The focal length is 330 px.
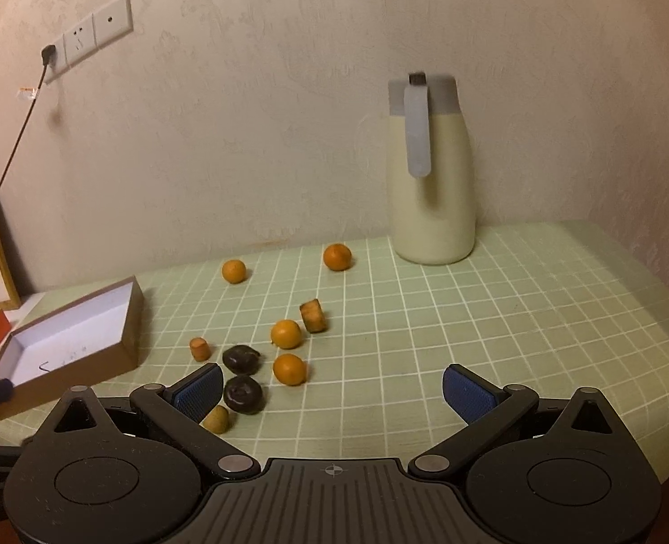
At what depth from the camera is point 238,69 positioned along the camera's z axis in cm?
47.1

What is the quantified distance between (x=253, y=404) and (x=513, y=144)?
1.877 feet

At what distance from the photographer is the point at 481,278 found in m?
0.435

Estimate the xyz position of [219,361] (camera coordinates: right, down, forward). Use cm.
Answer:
(-13.7, 10.5, 37.4)

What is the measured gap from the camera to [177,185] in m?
0.573

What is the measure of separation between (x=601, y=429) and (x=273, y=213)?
586 mm

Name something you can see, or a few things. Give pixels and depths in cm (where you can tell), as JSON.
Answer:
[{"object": "green checked tablecloth", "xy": [514, 335], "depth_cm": 33.3}, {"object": "cable", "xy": [11, 155]}, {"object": "cream thermos jug", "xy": [431, 200], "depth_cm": 42.8}]

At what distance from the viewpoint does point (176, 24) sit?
0.421 meters

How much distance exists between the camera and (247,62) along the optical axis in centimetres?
46.5

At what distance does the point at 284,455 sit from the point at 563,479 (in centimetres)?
25.7

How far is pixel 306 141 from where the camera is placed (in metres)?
0.533

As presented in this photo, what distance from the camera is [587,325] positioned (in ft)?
1.037

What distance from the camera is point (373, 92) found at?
1.602 feet

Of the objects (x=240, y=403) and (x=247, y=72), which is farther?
(x=247, y=72)

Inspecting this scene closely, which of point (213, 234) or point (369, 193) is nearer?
point (369, 193)

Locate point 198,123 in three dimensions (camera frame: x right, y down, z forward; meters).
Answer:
(-0.237, -0.263, 0.516)

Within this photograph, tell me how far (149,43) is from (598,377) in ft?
2.675

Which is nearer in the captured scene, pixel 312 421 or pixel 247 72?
pixel 312 421
